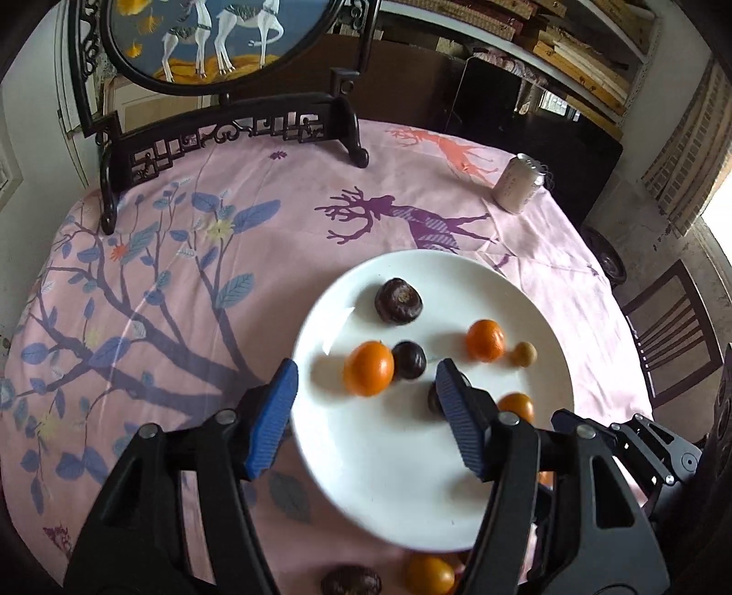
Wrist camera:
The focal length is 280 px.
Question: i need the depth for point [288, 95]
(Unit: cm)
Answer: The camera is 31.0 centimeters from point [288, 95].

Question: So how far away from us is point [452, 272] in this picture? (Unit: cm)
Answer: Maybe 26.5 centimeters.

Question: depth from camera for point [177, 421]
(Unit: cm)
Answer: The depth is 16.2 centimeters.

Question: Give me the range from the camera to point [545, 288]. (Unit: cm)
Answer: Approximately 31.5 centimeters.

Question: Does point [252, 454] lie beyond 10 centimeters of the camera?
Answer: no

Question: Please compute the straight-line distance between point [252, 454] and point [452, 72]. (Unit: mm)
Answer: I get 1150 millimeters.

